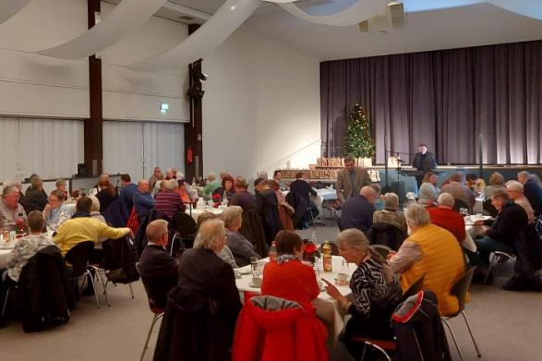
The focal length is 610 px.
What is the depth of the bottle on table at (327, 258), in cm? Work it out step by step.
Opposite edges: (326, 241), (326, 272)
True size ≈ 23.4 cm
Size in pixels = 272 − 241 = 31 px
Distance = focal length × true size / size in pixels = 610 × 23.4 / 31 = 460.5 cm
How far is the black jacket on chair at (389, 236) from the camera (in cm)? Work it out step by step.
Opposite edges: (370, 230), (405, 239)
True size ≈ 34.5 cm
Size in pixels = √((405 − 370)² + (239 − 230)²) = 36 px
Distance = focal length × true size / size in pixels = 610 × 34.5 / 36 = 584.6 cm
